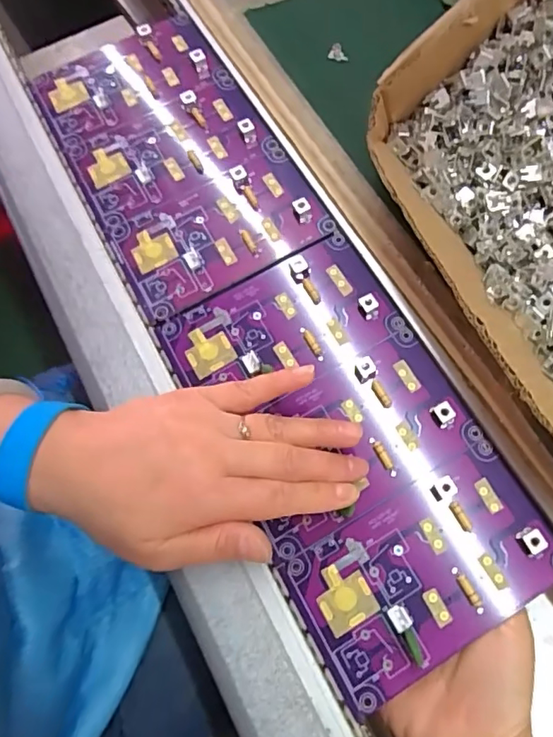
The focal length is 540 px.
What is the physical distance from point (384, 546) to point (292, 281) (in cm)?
17.6

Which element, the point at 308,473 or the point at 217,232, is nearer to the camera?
the point at 308,473

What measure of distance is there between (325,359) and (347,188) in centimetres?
12.4

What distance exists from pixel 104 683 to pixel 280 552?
234 mm

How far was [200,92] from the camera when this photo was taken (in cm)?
42.9

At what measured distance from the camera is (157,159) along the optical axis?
41.4 cm

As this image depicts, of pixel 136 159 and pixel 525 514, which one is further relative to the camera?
pixel 136 159

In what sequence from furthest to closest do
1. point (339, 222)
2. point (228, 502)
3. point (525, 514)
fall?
point (339, 222) → point (525, 514) → point (228, 502)

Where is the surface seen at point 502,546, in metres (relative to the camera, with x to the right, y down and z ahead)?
(0.127, 0.099, 0.296)

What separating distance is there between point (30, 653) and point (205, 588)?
173mm

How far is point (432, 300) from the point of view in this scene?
33.4 cm

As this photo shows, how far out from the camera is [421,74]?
12.52 inches

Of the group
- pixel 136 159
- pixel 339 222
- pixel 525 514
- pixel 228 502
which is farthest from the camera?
pixel 136 159

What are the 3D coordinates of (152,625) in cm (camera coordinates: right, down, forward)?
(-10.2, 21.7, 47.5)

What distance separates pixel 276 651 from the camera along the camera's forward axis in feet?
0.93

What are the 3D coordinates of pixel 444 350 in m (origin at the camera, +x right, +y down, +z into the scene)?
(0.106, -0.012, 0.328)

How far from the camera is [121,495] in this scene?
0.27 m

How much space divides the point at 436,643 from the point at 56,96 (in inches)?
19.06

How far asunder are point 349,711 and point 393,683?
0.086 ft

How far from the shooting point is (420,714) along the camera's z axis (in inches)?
11.15

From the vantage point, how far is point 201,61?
0.44 m

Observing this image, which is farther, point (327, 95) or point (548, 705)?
point (327, 95)

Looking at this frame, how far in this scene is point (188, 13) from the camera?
469 mm
